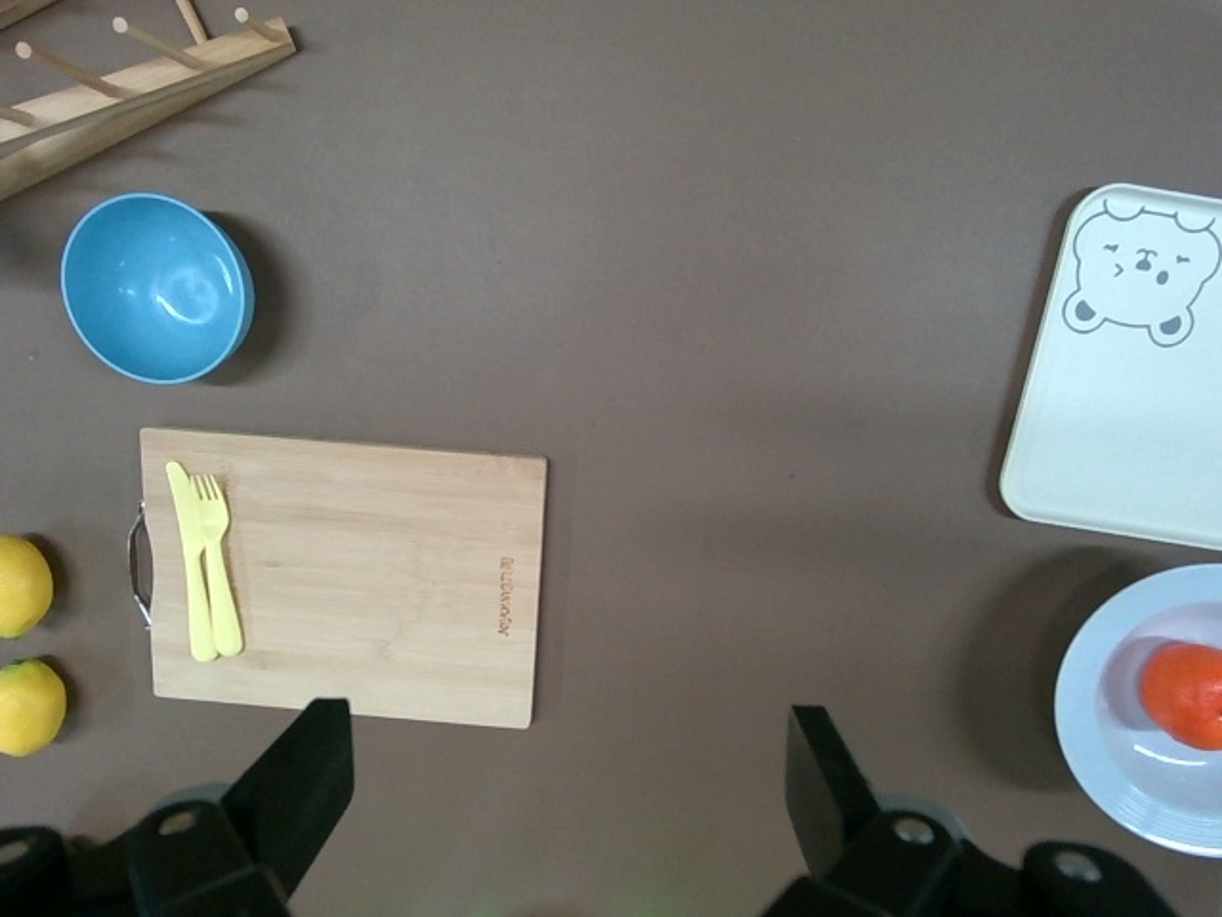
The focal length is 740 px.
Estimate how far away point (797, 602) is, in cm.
63.0
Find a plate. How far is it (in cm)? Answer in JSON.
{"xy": [1156, 784], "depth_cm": 65.0}
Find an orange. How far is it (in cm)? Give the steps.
Position in the image: (1180, 677)
Edges: (1179, 642), (1179, 742)
Size in the image = 742 - 642 = 100 px
Actual size ≈ 7.9 cm
Distance = focal length * actual size / size in the image = 740 * 7.9 / 100 = 58.5 cm
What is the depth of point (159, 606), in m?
0.623
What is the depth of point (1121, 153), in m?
0.558
